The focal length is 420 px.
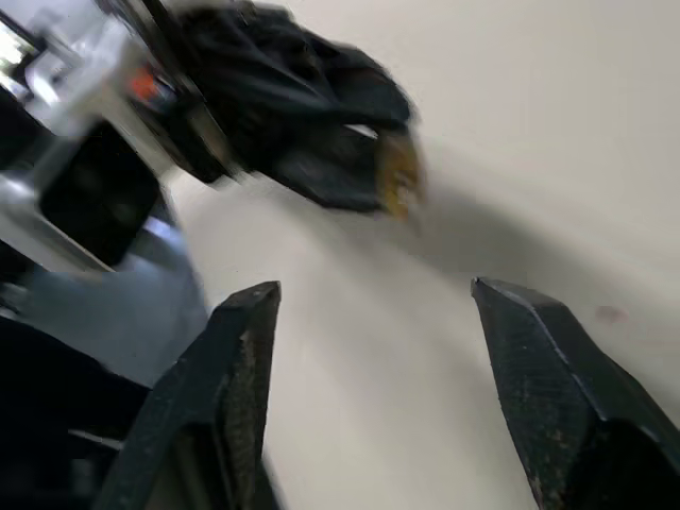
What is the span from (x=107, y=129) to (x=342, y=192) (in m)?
0.08

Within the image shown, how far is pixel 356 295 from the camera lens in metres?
0.21

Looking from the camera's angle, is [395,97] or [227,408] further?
[395,97]

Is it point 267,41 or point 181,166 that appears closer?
point 267,41

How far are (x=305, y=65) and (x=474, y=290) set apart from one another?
0.07m

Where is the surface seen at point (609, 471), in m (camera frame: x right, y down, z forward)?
(0.038, 0.030, 0.058)

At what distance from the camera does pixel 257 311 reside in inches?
3.18

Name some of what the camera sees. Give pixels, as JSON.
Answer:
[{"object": "padlock", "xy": [400, 175]}]

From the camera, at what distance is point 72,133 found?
12.4 centimetres

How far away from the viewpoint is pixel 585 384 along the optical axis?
0.06m

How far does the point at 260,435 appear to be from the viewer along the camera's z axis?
8.1 cm

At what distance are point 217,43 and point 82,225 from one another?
68 millimetres

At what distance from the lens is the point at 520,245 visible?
0.18 metres

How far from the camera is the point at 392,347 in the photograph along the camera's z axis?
0.18 m

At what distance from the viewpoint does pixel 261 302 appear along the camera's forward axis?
0.281ft

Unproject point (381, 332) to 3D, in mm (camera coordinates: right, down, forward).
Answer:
(22, 35, 192)

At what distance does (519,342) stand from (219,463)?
56mm

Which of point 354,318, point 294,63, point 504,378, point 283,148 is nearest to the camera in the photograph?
point 504,378
